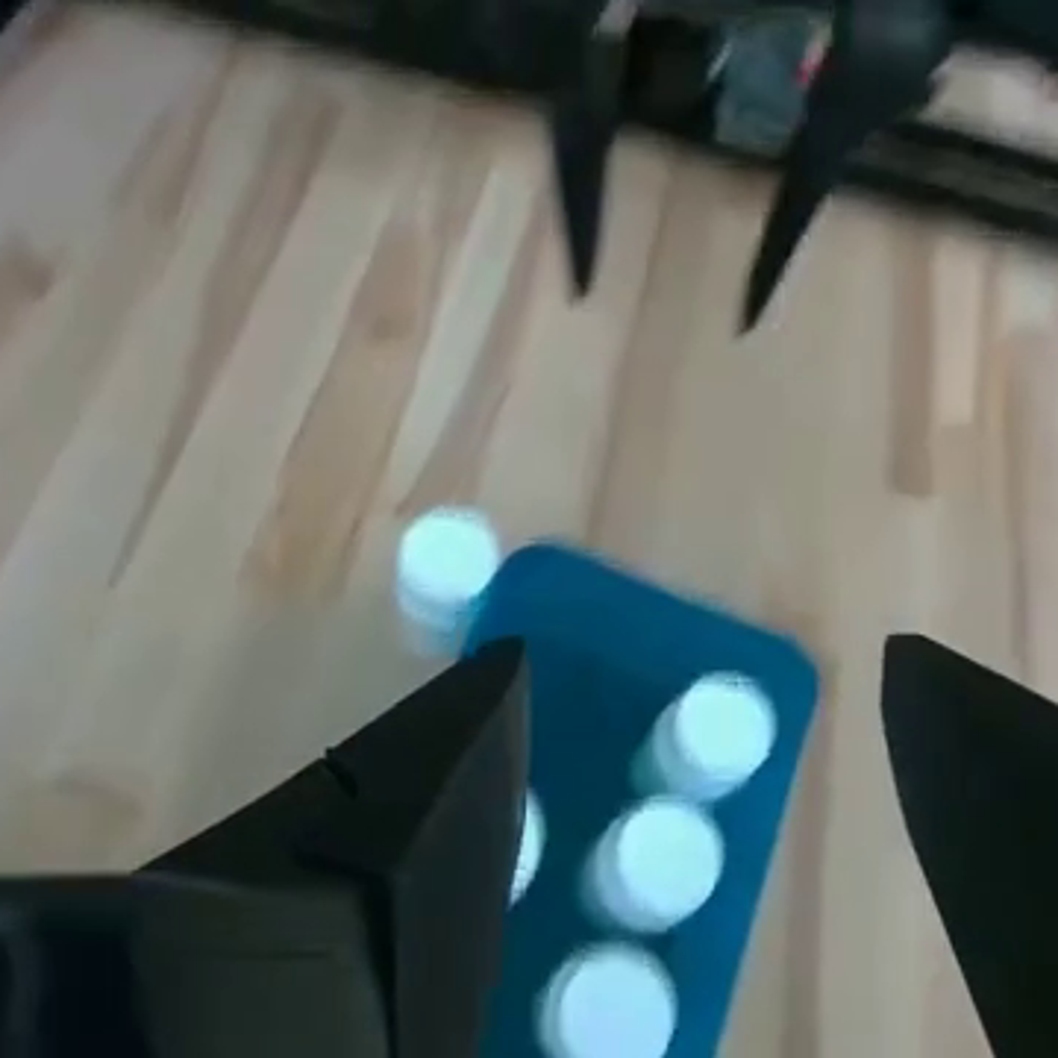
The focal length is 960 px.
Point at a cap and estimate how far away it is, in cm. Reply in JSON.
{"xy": [606, 1000], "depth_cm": 28.8}
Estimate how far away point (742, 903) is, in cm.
32.2
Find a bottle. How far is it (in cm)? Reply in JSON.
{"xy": [706, 750], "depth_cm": 33.2}
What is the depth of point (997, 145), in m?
0.601
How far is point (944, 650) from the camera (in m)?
0.098
